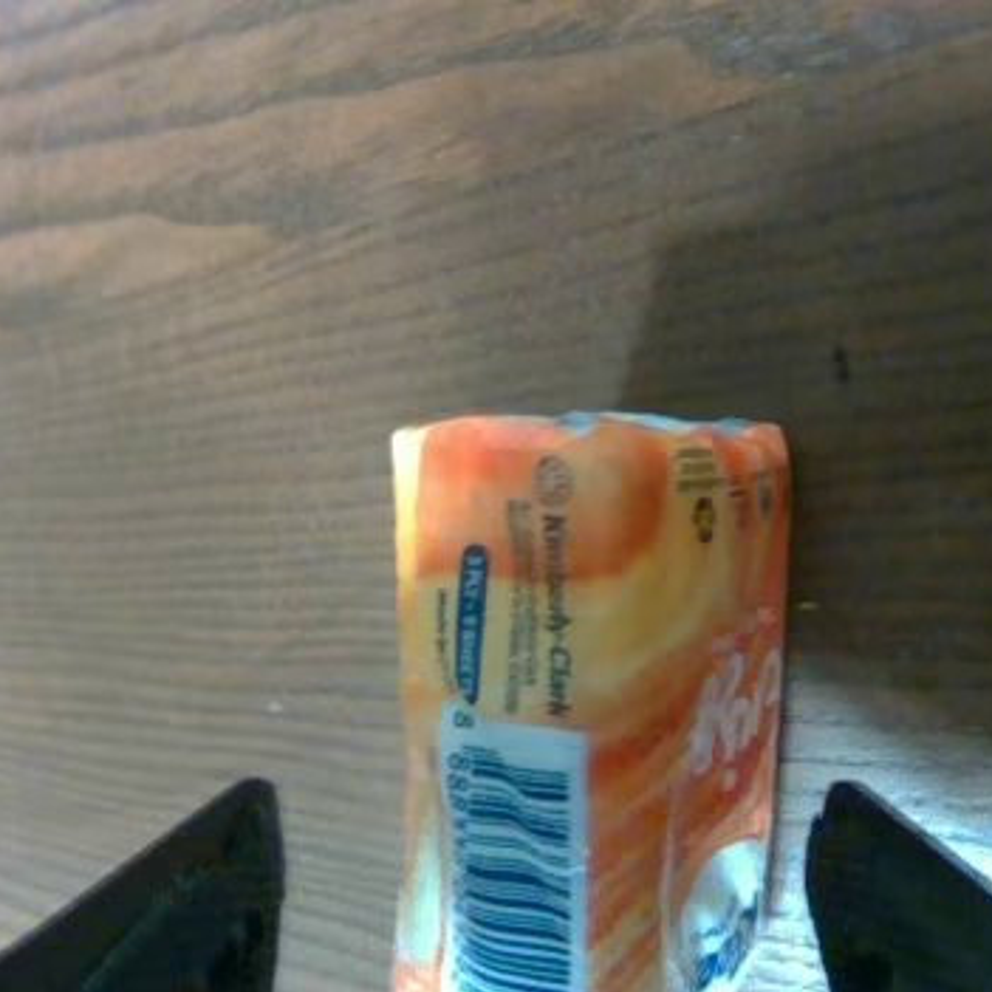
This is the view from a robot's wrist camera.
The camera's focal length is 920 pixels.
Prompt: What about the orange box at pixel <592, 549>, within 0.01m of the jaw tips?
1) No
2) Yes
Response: 1

